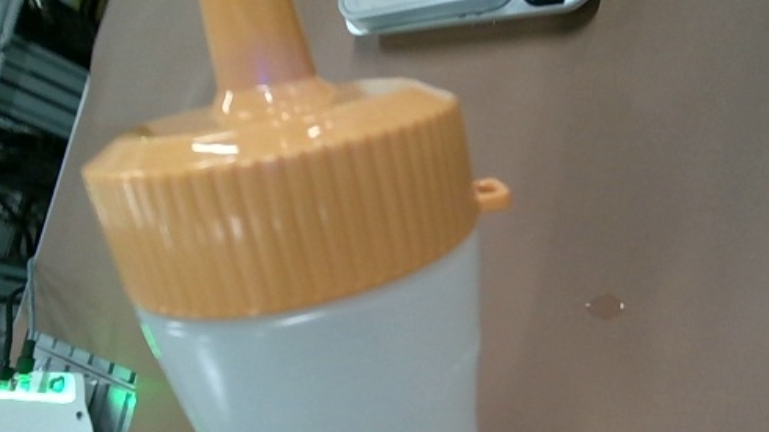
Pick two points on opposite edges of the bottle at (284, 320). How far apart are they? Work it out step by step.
Real span ≈ 4.8 cm
Edges: (164, 368), (477, 244)
Span in pixels = √((477 - 164)² + (368 - 244)²) = 337 px
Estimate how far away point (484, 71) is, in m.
0.421
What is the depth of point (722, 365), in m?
0.306
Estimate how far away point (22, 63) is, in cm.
126.6
